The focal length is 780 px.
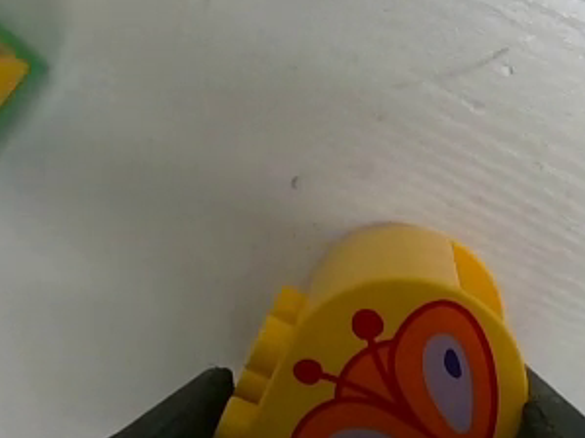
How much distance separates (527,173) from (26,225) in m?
0.097

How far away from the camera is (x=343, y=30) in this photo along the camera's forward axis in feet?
0.472

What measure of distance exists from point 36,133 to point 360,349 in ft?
0.255

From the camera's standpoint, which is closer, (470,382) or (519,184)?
(470,382)

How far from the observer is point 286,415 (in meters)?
0.117

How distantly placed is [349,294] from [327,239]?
1.58 inches

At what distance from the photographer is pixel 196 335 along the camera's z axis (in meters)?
0.159

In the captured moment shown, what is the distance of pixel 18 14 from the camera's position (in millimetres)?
148

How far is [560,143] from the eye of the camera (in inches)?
5.68

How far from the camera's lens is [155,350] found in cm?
16.1

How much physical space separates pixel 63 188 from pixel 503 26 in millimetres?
88

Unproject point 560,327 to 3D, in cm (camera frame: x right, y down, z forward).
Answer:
(5.5, 2.2, 15.2)

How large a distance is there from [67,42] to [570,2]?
9.2 centimetres

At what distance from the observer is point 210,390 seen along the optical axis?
131 millimetres

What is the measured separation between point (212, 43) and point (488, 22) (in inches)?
1.98

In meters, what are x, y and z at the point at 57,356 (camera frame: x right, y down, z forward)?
(-0.047, 0.028, 0.163)

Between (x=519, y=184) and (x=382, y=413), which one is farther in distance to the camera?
(x=519, y=184)

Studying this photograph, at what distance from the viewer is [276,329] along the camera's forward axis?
0.125 m

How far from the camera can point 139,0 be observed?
0.146 metres

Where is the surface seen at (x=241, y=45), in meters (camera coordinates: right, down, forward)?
(-0.009, -0.031, 0.146)

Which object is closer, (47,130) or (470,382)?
(470,382)
